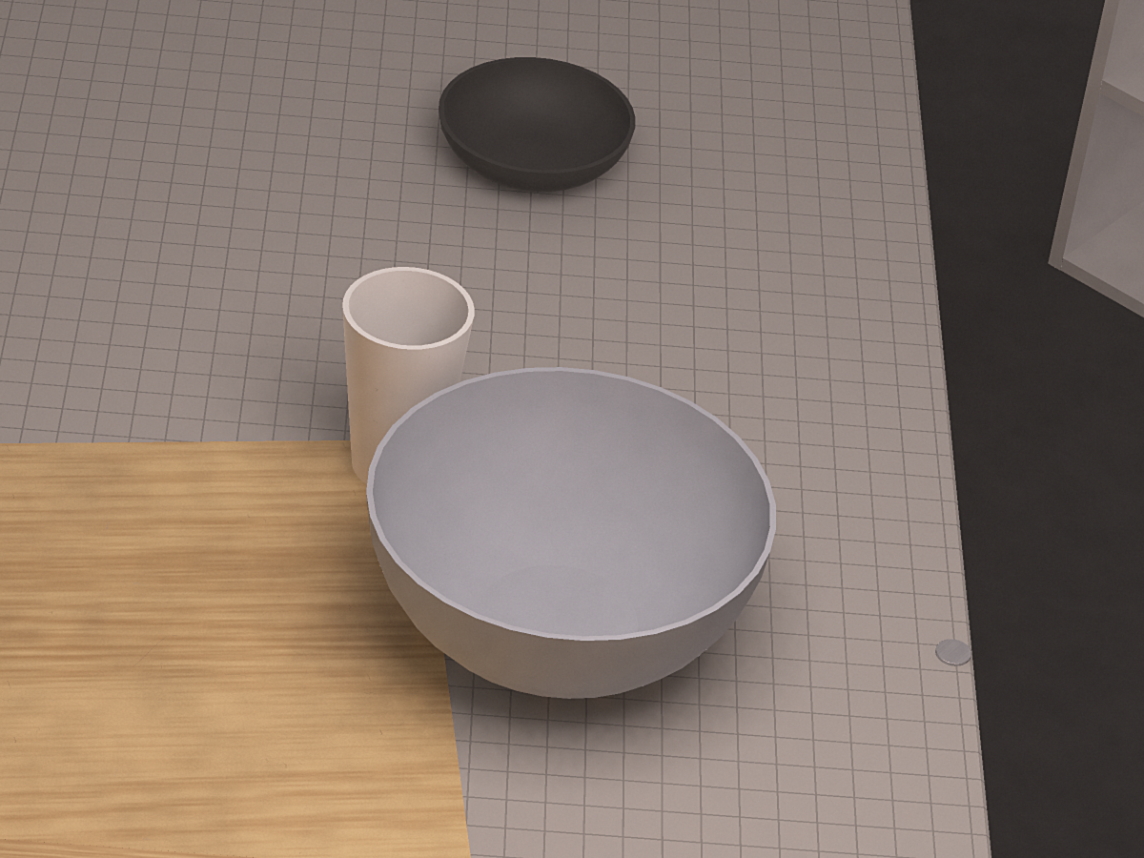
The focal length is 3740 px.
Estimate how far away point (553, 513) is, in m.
1.91
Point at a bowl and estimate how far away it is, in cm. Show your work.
Position in the image: (536, 123)
Edge pixels: (440, 124), (634, 124)
Apparent size = 634 - 440 = 194 px
Actual size ≈ 11.3 cm
Distance from the camera = focal length · actual size / apparent size = 3740 · 11.3 / 194 = 217.8 cm
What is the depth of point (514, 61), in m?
2.19
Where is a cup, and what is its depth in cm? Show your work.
Position in the image: (399, 349)
Edge pixels: (347, 377), (462, 370)
Apparent size = √((462 - 347)² + (377 - 370)²) = 115 px
Actual size ≈ 5.8 cm
Distance from the camera = focal length · actual size / apparent size = 3740 · 5.8 / 115 = 188.6 cm
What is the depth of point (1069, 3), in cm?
371.7
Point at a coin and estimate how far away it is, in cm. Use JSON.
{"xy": [953, 652], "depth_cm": 188.2}
